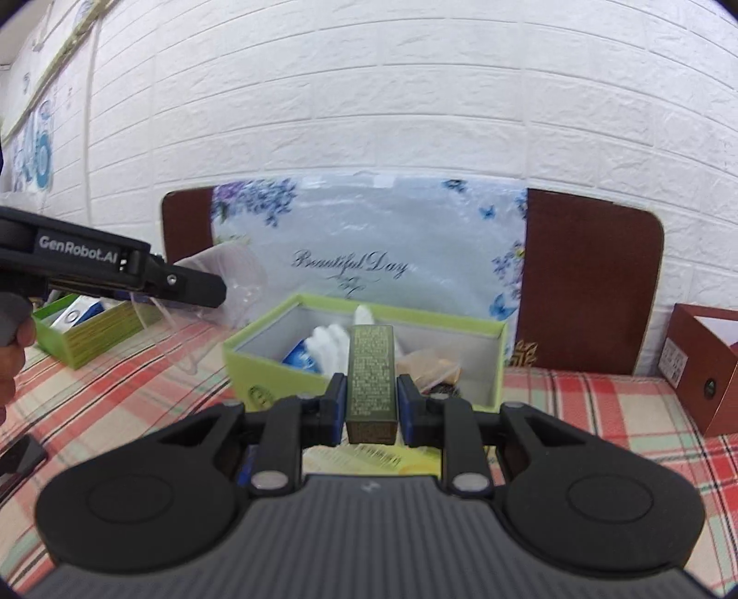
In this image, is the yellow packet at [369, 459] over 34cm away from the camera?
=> No.
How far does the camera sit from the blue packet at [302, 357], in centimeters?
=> 40.3
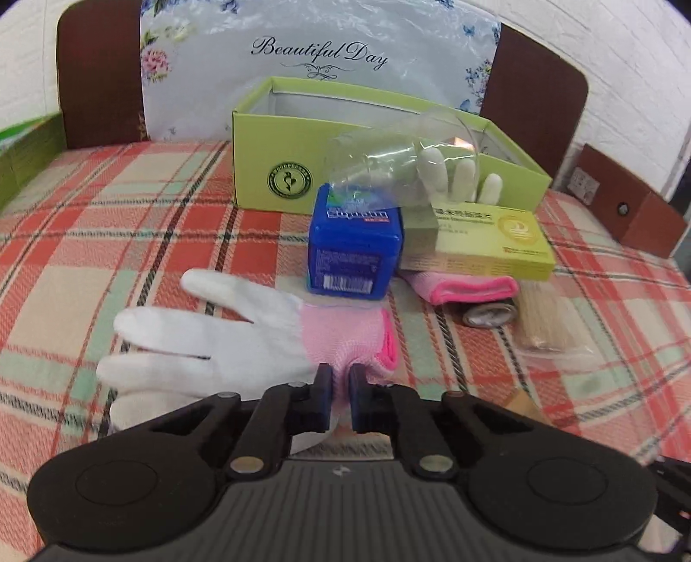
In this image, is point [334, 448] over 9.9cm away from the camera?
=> Yes.
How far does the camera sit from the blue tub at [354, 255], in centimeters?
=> 18.3
